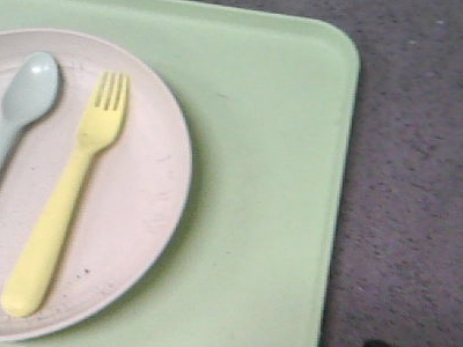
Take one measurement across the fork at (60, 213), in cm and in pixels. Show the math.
Physical size: about 16.4 cm
Edge pixels: (14, 317), (124, 74)
Size in pixels = sqrt((124 - 14)^2 + (317 - 74)^2) = 267 px
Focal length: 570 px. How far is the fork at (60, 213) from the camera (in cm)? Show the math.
Distance = focal length * physical size / size in pixels = 570 * 16.4 / 267 = 35.0 cm
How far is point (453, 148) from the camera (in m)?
0.349
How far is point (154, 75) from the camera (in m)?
0.343
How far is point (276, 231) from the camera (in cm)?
32.9
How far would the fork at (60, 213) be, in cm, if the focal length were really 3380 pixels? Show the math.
Distance = focal length * physical size / size in pixels = 3380 * 16.4 / 267 = 207.6 cm
